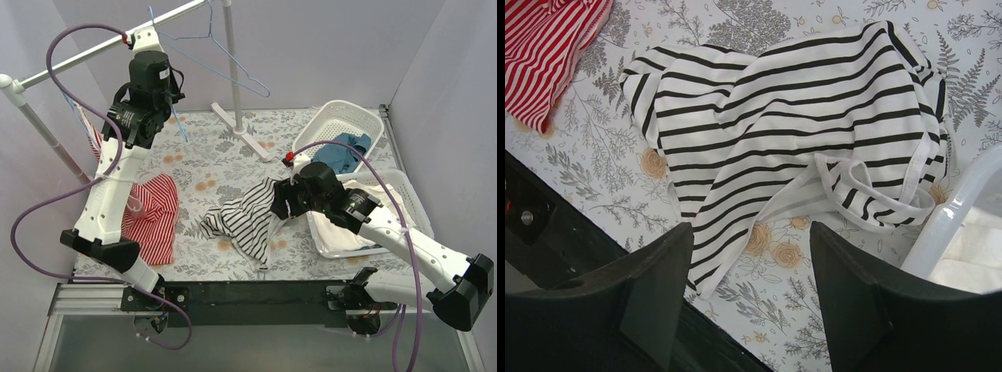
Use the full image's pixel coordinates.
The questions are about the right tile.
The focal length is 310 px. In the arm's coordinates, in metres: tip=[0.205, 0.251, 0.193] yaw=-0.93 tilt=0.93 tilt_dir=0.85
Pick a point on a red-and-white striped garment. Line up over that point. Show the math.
Red-and-white striped garment: pixel (551, 46)
Going straight down, the gripper lands at: (798, 212)
Offset right in the picture: about -0.307 m
Offset up in the picture: about 0.208 m
Picture right, in the arm's axes = (cos(yaw), sin(yaw)) = (cos(-0.93), sin(-0.93)) = (0.598, -0.802)
Picture up, in the arm's axes = (-sin(yaw), cos(yaw)) = (0.802, 0.598)
Move = offset right * picture right + offset up * picture up = -0.307 * (0.598, -0.802) + 0.208 * (0.802, 0.598) = (-0.017, 0.371) m
Target = tip + move = (0.205, 0.251) + (-0.017, 0.371) = (0.188, 0.622) m
Length of the move = sqrt((-0.017)^2 + 0.371^2) = 0.371 m
Lined up before moving (within 0.02 m)? 0.371 >= 0.02, so no
